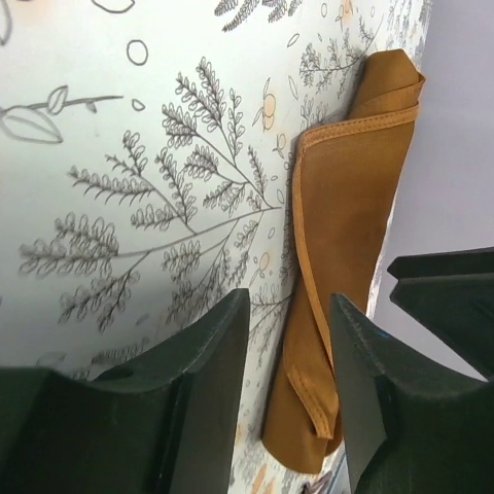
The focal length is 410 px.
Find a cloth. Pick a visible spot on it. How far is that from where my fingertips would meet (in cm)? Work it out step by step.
Where the fingertips would meet: at (287, 299), depth ≈ 14.9 cm
Cloth: at (348, 165), depth ≈ 21.7 cm
Ahead = object depth − fingertip depth = 21.7 − 14.9 = 6.8 cm
Right of the fingertips ≈ 3.2 cm
Down from the fingertips ≈ -6.4 cm
Distance = √(ahead² + right² + down²) = √(6.8² + 3.2² + (-6.4)²) = 9.9 cm
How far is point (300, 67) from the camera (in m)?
0.173
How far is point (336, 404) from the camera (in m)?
0.224
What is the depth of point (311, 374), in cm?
21.9
